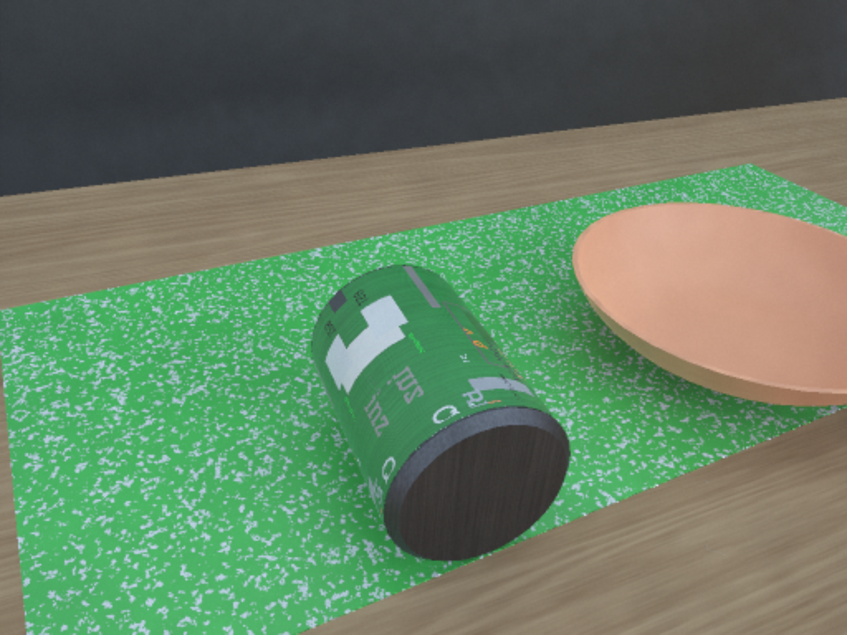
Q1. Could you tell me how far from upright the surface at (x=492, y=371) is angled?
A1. ~71°

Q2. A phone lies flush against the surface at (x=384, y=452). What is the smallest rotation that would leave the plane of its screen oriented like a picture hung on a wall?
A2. ~27°

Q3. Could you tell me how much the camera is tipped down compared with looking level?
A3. ~34°

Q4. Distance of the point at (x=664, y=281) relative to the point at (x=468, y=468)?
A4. ~257mm

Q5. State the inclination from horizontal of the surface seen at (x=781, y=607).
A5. ~0°

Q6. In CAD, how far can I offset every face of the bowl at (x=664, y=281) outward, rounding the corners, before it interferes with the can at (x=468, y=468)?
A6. ~69mm

